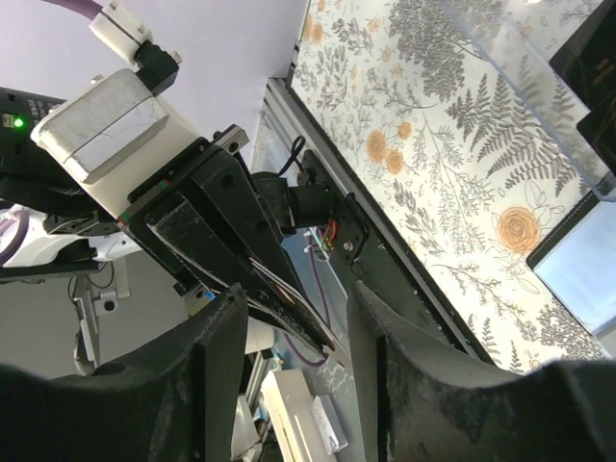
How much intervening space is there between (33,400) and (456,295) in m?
0.436

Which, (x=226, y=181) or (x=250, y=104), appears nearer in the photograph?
(x=226, y=181)

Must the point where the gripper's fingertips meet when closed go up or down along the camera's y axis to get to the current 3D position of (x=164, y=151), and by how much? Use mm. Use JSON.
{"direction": "up", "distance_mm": 58}

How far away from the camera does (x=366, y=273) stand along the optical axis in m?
0.570

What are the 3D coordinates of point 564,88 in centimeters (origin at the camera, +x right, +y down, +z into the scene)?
(19.0, -10.6, 31.2)

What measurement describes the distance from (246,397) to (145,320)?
4.991ft

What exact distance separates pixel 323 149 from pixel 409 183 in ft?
0.655

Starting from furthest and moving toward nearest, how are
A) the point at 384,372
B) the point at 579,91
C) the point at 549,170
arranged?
the point at 549,170 > the point at 579,91 > the point at 384,372

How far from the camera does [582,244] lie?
0.305 m

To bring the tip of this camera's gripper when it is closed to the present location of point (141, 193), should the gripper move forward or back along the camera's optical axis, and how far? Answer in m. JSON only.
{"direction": "forward", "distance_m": 0.052}

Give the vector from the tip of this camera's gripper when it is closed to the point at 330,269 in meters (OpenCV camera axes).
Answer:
(0.039, 0.041, 0.508)

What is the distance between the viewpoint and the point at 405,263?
19.60 inches

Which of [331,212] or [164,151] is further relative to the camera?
[331,212]

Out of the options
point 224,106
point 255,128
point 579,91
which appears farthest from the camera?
point 255,128

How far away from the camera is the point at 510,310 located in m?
0.376

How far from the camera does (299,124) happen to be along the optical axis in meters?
0.688

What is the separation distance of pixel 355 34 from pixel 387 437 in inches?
21.37

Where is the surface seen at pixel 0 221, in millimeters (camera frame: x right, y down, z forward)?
(-326, -10, 431)

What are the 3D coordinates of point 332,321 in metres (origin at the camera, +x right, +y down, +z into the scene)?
(0.039, 0.146, 0.667)

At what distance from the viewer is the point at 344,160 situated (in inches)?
23.44

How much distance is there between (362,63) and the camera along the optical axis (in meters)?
0.528

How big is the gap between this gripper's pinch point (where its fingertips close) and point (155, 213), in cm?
8.5

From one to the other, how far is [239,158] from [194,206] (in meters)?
0.041

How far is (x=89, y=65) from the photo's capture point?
0.650 meters

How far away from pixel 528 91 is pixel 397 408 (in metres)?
0.342

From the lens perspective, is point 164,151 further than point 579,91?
No

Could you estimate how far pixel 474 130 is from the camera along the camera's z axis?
0.388 m
